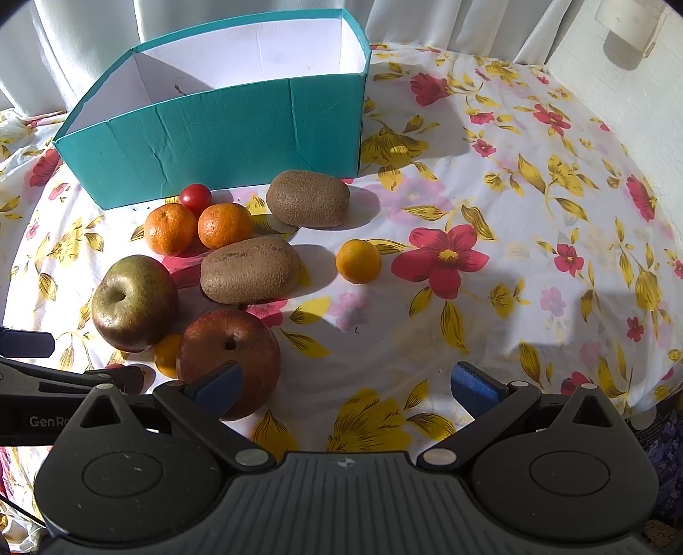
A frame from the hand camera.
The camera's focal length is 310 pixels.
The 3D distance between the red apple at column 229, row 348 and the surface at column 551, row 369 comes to 23.9cm.
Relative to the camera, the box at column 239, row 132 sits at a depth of 21.6cm.
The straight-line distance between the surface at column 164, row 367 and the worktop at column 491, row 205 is 30.7cm.
